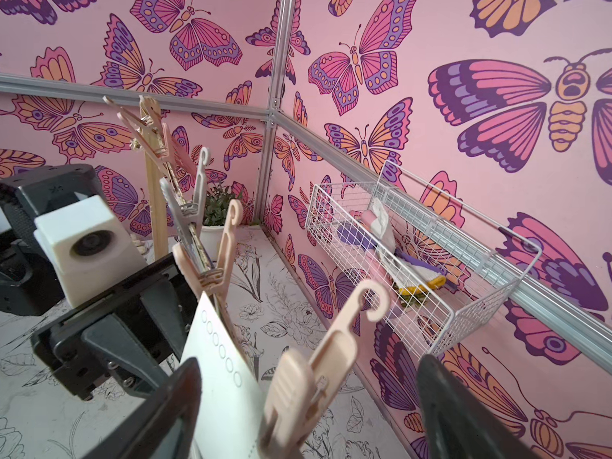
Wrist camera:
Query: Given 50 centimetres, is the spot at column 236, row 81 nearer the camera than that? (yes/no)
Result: No.
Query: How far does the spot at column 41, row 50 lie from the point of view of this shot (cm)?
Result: 55.4 centimetres.
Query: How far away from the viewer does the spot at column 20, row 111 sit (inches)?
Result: 23.0 inches.
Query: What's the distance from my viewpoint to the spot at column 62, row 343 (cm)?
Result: 16.3 centimetres.
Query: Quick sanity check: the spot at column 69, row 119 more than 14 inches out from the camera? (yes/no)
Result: Yes.
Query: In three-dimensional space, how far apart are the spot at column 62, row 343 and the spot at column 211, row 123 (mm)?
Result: 751 millimetres.
